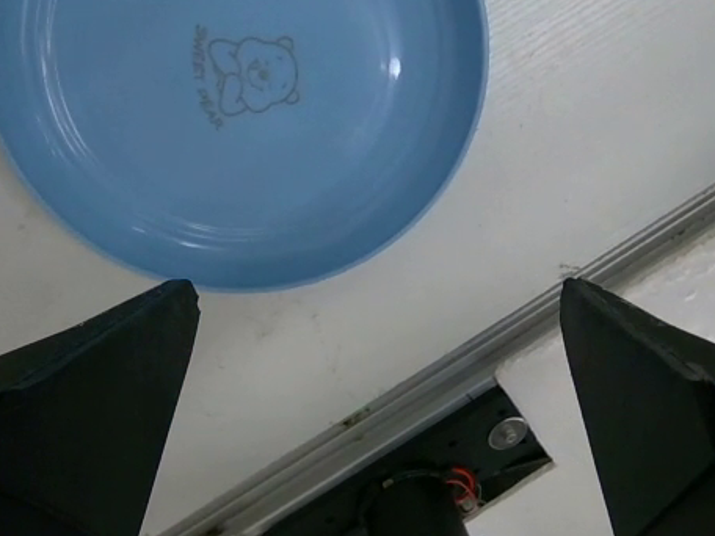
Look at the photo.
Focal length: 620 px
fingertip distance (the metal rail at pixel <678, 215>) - 0.299 m
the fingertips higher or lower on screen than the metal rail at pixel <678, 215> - lower
